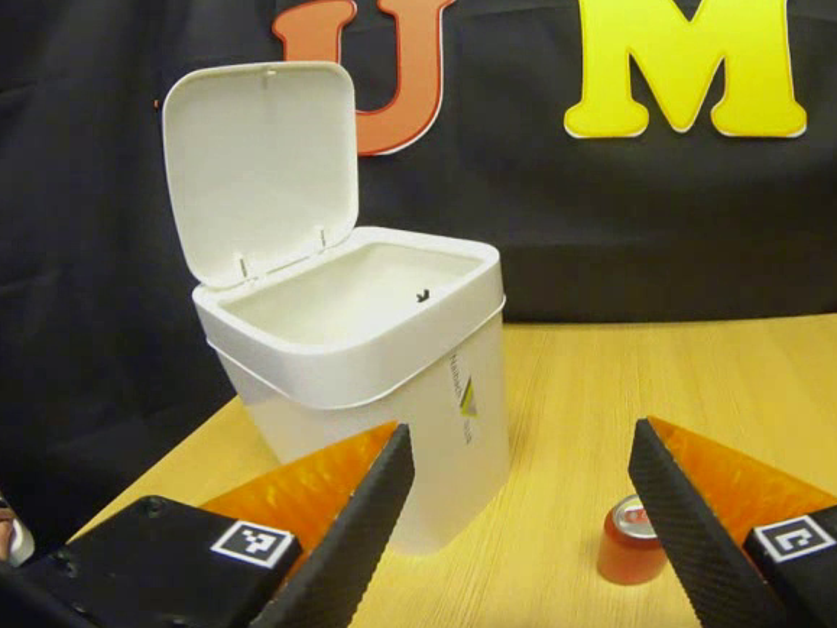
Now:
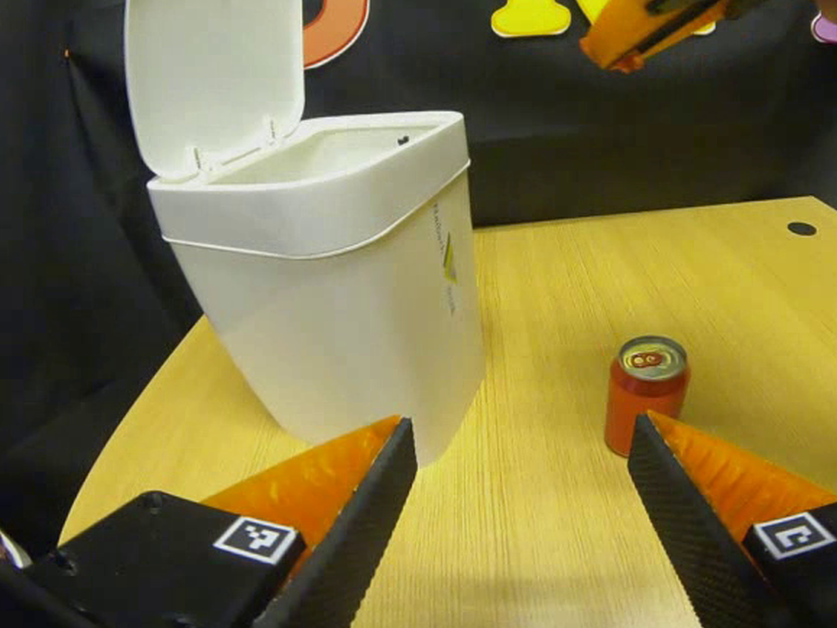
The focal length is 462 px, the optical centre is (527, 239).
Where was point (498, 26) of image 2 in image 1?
[571, 126]
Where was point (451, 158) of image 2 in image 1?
[478, 309]
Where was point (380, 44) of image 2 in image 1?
[453, 134]
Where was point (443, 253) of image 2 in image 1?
[461, 395]
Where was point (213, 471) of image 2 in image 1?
hidden
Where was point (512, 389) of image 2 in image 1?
[528, 505]
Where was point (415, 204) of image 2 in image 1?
[428, 361]
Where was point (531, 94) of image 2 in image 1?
[605, 196]
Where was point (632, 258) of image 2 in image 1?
[691, 374]
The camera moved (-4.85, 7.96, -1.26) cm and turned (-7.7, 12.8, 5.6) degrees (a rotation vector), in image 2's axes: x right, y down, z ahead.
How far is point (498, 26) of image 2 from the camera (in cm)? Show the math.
Match in image 1: (571, 126)
Lens distortion: too large to triangulate
Depth ≈ 57.7 cm
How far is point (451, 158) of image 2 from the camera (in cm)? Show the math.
Match in image 1: (478, 309)
Lens distortion: too large to triangulate
Depth ≈ 31.6 cm
